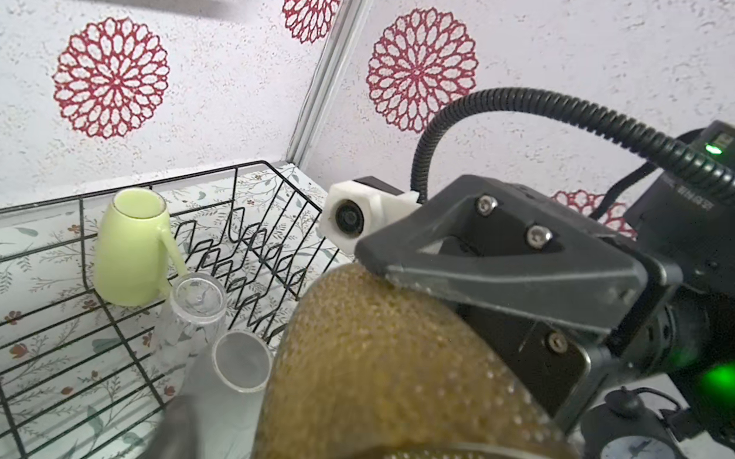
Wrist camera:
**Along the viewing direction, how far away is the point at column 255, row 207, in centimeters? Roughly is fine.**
67 cm.

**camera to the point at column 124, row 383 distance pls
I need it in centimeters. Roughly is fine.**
36 cm.

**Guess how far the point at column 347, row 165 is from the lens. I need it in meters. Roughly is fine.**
0.88 m.

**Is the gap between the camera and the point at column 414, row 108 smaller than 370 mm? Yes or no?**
No.

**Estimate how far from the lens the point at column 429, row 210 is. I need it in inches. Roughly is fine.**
6 in.

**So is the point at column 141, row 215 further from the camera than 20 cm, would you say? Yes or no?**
Yes.

